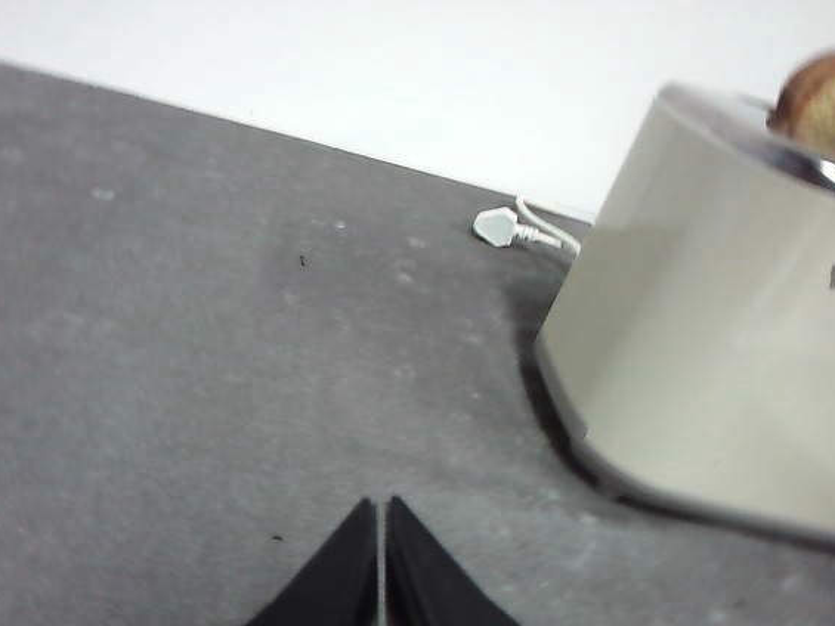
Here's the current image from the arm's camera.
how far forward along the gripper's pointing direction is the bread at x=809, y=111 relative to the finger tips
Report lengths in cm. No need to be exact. approximately 25 cm
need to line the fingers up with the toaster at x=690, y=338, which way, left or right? right
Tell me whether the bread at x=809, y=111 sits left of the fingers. nope
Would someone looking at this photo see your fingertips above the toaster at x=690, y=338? nope
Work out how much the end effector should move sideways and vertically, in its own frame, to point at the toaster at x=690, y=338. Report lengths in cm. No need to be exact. right by 13 cm; down by 3 cm
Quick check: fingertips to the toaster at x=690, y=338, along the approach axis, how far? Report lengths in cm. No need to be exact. approximately 18 cm
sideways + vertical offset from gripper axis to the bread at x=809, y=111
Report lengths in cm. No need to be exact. right by 21 cm; up by 7 cm
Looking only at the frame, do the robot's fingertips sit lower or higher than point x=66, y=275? lower
